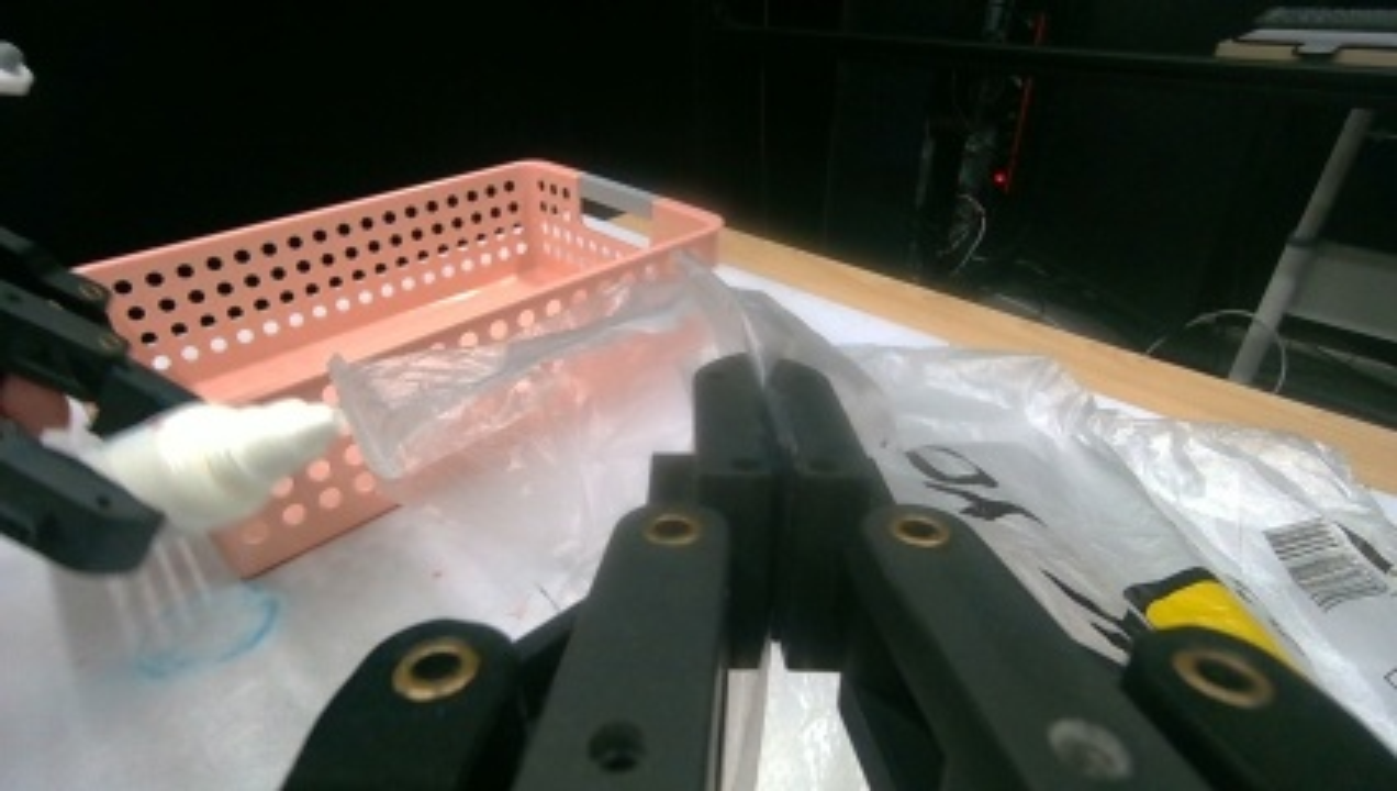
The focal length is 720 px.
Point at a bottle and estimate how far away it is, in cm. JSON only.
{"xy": [202, 463], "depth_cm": 16.5}
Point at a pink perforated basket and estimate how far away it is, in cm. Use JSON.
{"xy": [433, 265], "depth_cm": 50.1}
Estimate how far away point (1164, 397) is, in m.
0.410
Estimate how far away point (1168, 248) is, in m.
1.551
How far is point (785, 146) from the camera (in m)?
1.518
